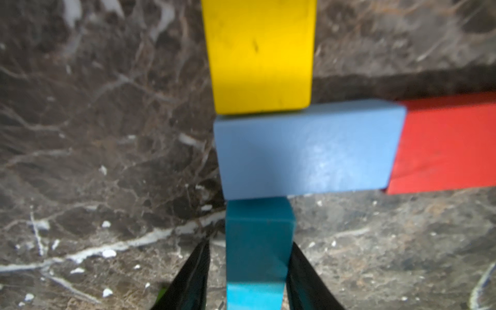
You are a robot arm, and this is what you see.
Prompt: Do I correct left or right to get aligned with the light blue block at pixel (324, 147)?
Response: right

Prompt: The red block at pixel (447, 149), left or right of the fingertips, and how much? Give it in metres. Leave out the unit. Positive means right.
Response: 0.065

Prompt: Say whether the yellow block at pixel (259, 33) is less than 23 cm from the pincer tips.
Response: yes

